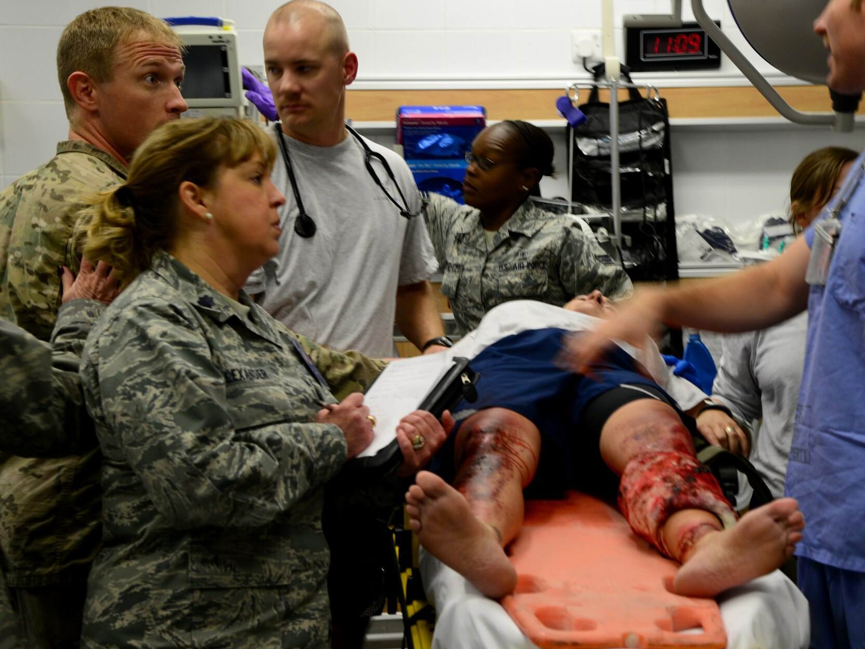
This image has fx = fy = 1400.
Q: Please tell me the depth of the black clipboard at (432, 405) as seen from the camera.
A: The black clipboard at (432, 405) sits 232 cm from the camera.
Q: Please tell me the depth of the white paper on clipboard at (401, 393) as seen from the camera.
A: The white paper on clipboard at (401, 393) sits 244 cm from the camera.
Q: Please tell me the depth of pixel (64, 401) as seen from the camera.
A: Pixel (64, 401) sits 214 cm from the camera.
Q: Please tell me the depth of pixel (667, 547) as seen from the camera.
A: Pixel (667, 547) sits 225 cm from the camera.
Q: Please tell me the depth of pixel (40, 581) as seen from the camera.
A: Pixel (40, 581) sits 224 cm from the camera.
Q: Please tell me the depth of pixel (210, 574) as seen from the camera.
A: Pixel (210, 574) sits 207 cm from the camera.
